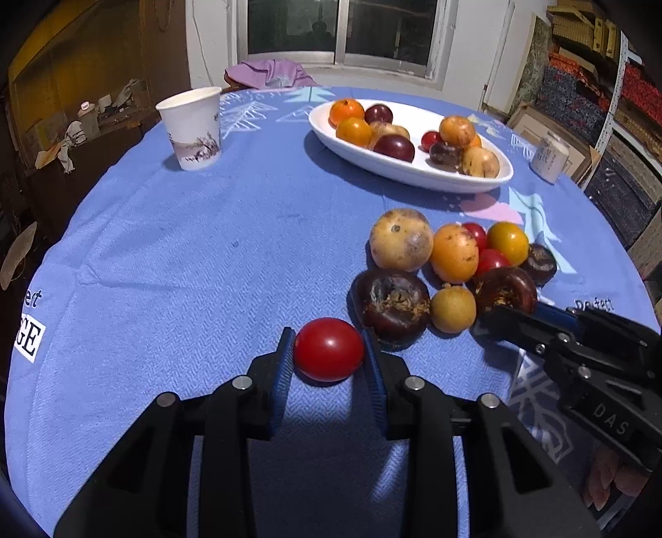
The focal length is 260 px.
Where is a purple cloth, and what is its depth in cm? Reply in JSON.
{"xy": [273, 72], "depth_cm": 80.3}
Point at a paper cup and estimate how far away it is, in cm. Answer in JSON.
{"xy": [192, 127], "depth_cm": 20.0}
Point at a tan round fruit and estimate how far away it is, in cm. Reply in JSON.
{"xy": [401, 245], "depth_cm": 14.3}
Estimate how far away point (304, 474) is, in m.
0.089
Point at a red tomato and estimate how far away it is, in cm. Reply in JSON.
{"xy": [328, 348], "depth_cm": 10.2}
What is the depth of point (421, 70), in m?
1.071
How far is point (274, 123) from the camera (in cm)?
32.8
